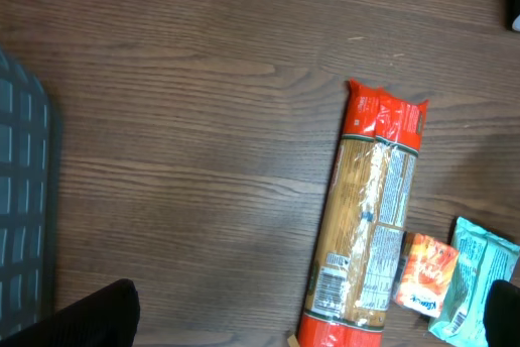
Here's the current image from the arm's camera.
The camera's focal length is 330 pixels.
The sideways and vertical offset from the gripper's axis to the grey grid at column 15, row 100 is 22.6 cm to the left and 1.9 cm up.
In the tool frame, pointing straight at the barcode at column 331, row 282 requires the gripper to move down.
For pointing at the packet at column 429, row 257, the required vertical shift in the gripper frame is down.
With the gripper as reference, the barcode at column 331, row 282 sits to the right.
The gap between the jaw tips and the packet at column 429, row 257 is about 27.4 cm.
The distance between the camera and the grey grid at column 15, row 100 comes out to 25.2 cm.
